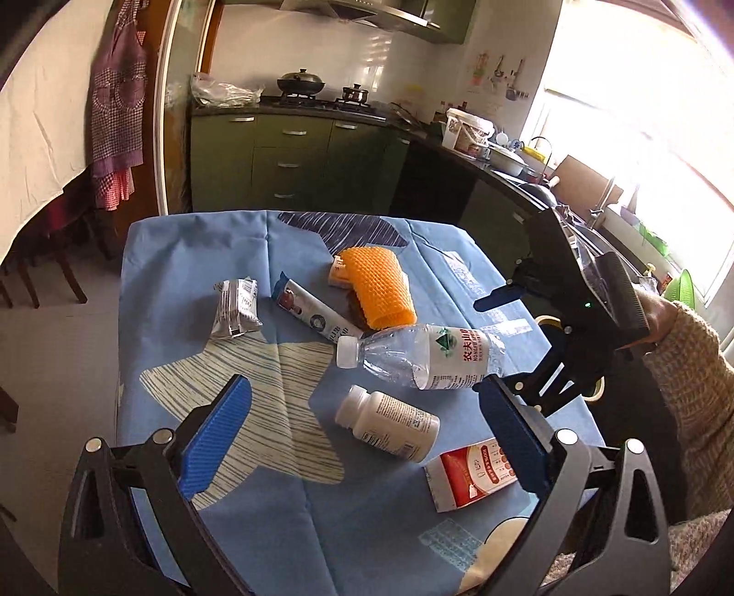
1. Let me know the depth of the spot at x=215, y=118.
Approximately 4.0 feet.
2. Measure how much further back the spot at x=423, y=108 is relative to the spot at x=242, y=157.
About 1.5 feet further away.
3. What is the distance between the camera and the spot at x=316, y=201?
6.2 feet or so.
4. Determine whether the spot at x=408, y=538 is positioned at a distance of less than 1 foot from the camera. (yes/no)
Yes
